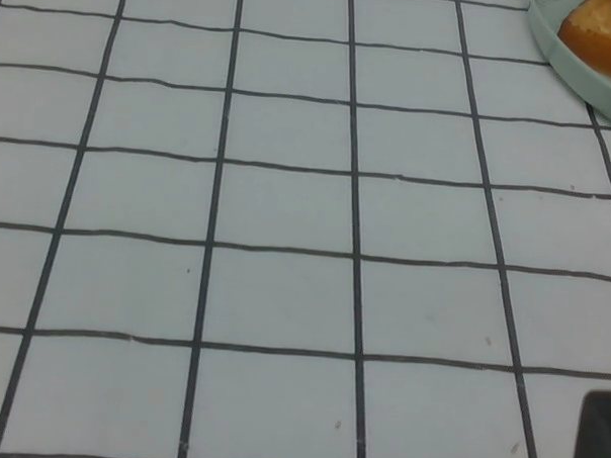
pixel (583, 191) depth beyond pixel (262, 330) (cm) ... 6
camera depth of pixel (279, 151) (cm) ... 32
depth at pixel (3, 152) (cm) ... 30
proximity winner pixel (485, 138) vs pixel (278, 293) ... pixel (278, 293)
